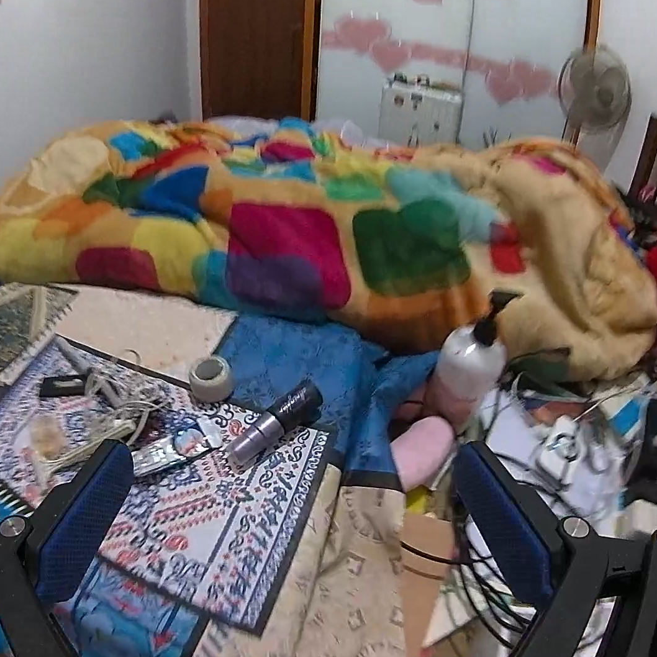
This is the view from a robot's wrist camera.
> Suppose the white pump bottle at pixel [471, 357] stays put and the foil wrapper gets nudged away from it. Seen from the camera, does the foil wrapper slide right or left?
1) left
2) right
1
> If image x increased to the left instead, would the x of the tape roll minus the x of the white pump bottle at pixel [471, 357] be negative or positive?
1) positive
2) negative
1
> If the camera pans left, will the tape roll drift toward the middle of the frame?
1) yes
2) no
1
